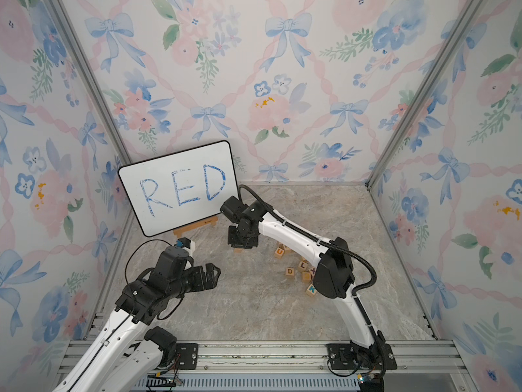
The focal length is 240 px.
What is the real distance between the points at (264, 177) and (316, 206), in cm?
29.5
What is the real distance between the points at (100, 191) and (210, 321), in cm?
65.0
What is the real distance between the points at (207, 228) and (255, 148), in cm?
42.5
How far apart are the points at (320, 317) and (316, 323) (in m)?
0.027
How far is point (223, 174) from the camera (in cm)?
99.3
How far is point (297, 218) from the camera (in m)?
1.106
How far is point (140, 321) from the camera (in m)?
0.472
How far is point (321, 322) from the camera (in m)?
0.830
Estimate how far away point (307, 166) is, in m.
1.192
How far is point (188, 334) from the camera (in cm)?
80.5
